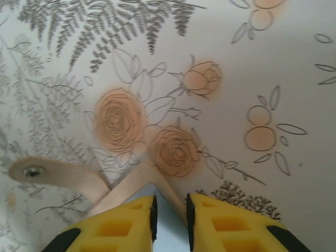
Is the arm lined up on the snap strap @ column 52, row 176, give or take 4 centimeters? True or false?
false
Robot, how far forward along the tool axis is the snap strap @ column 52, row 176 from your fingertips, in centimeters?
4.2 centimeters in the pointing direction.
